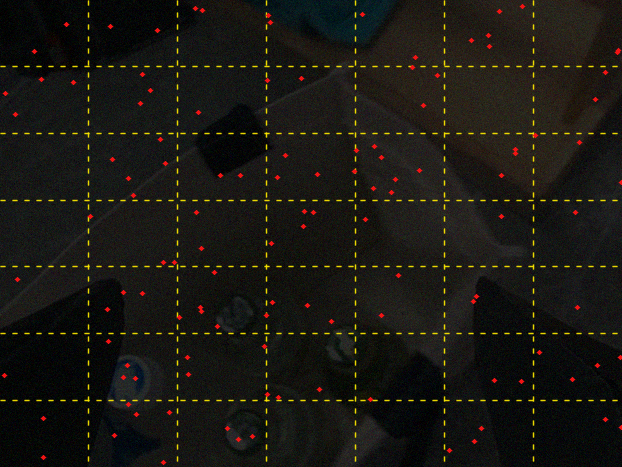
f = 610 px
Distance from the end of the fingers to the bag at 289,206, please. 27.0 centimetres
